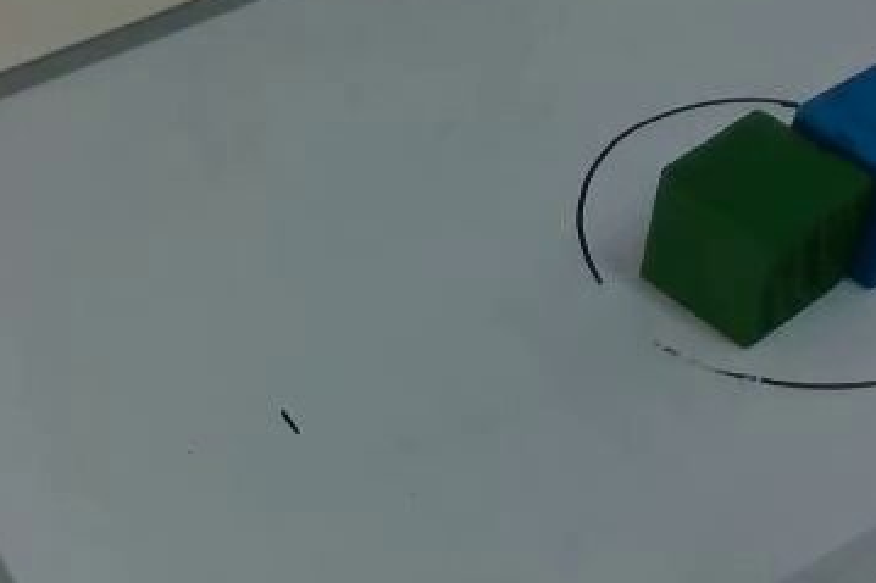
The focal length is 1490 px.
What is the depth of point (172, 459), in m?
0.50
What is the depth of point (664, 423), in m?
0.50
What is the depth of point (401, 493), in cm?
48.3
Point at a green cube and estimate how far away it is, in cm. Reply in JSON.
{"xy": [757, 215], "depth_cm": 48.4}
